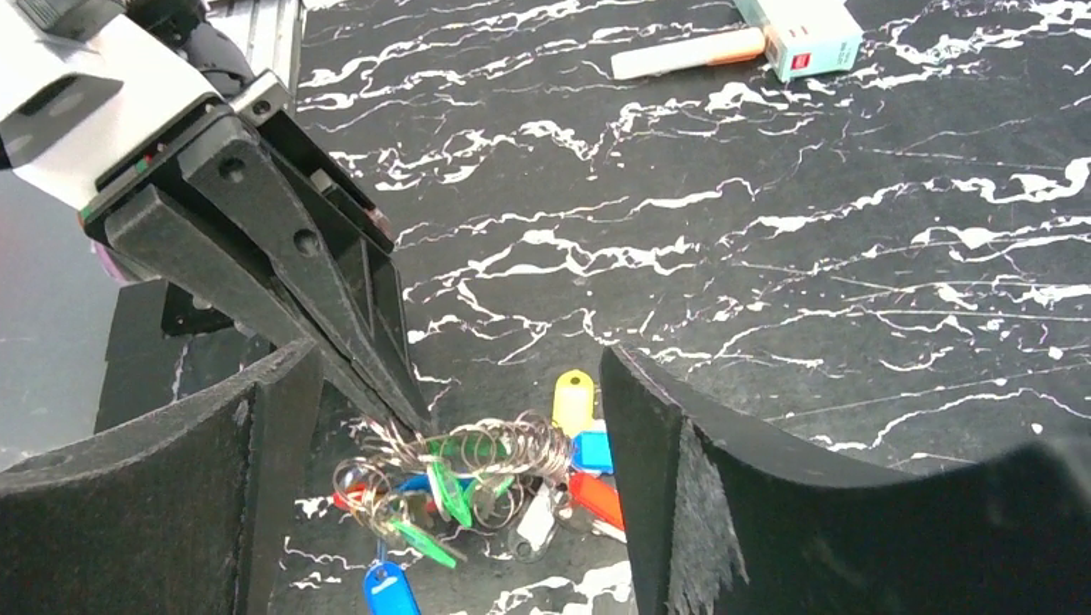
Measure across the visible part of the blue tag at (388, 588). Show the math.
True size ≈ 2.5 cm
Edge pixels: (363, 588), (410, 588)
Apparent size = 410 − 363 = 47 px
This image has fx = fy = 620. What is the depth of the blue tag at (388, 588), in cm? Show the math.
Distance from the camera = focal length × true size / apparent size = 620 × 2.5 / 47 = 33.0 cm
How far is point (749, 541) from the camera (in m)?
0.067
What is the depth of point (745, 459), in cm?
7.3
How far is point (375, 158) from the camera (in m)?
0.499
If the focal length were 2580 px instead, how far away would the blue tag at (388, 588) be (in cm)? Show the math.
Distance from the camera = focal length × true size / apparent size = 2580 × 2.5 / 47 = 137.2 cm
